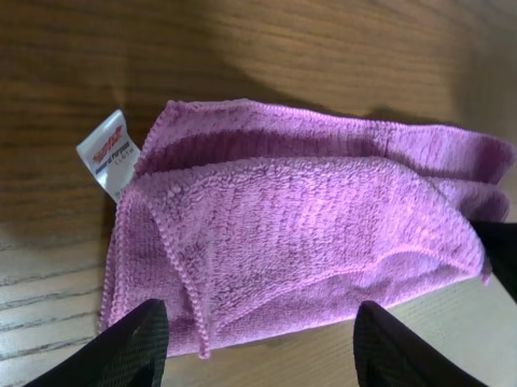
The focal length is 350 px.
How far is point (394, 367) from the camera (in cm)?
6.8
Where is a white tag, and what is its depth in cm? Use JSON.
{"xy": [108, 151], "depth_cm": 13.8}
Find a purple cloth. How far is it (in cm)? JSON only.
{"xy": [294, 209], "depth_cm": 16.8}
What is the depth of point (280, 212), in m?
0.165
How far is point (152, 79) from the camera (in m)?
0.143
